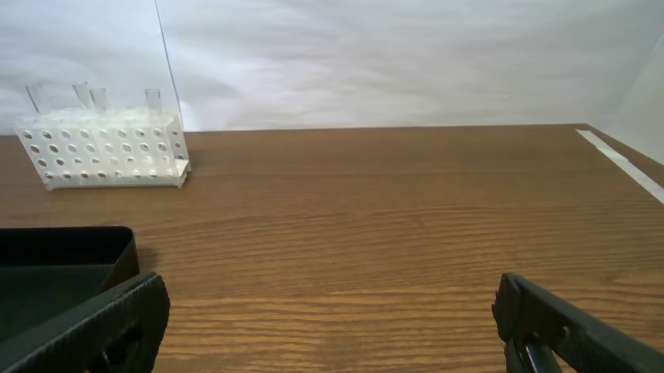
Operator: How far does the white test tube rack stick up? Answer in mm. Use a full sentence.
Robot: In this pose, the height of the white test tube rack is 92 millimetres.
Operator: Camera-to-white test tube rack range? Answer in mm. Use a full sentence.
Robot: From the lens, the white test tube rack is about 422 millimetres away.
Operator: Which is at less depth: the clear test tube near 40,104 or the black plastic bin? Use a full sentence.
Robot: The nearer to the camera, of the clear test tube near 40,104 and the black plastic bin, is the black plastic bin.
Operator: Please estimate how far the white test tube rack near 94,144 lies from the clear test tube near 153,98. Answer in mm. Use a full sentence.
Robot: The actual distance between the white test tube rack near 94,144 and the clear test tube near 153,98 is close to 172 millimetres.
